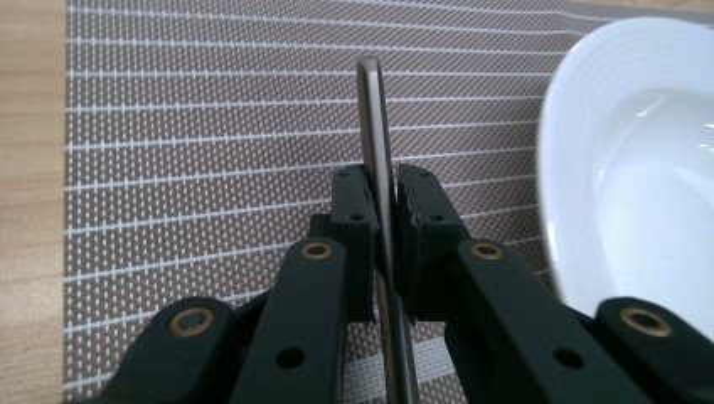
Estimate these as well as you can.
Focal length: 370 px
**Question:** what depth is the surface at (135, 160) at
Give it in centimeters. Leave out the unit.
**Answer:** 10.9

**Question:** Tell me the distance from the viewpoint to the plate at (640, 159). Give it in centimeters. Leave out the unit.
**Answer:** 16.3

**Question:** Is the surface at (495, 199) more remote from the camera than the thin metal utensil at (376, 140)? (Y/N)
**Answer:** Y

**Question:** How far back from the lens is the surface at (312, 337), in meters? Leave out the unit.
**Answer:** 0.054

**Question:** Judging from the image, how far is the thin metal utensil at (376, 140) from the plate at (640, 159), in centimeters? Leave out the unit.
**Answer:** 14.0

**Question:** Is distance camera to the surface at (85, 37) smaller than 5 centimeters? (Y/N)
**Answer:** N

